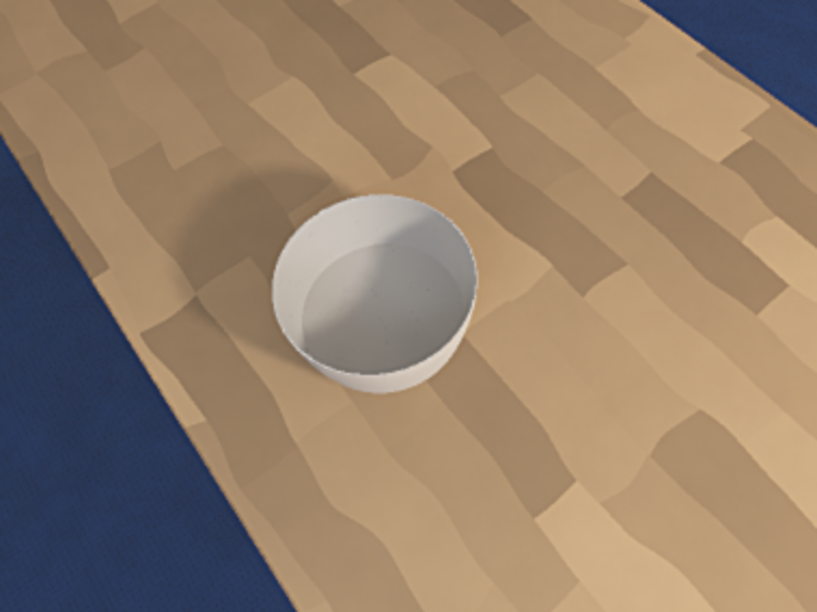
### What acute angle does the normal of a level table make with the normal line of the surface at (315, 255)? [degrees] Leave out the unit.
80

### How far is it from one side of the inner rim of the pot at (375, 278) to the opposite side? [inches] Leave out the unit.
5.7

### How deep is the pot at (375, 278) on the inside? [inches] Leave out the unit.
2.3

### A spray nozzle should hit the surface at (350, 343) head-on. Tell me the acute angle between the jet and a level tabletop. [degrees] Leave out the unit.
90

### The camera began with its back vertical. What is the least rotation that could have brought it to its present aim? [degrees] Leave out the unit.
64

